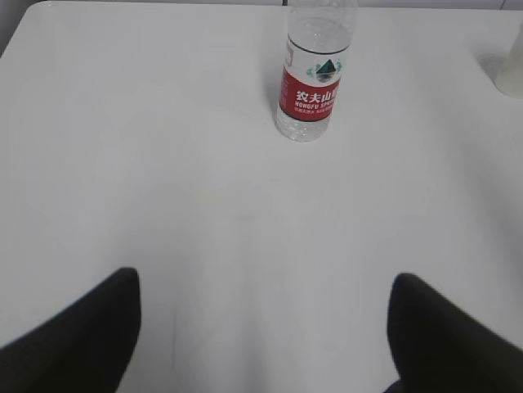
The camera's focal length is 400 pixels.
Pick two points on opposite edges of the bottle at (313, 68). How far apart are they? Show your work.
True span ~ 5.9 cm
Edges: (283, 65), (341, 72)
Span in the image = sqrt((341 - 283)**2 + (72 - 65)**2) = 58 px
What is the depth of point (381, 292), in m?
0.36
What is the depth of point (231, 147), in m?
0.46
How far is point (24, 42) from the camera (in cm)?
56.3
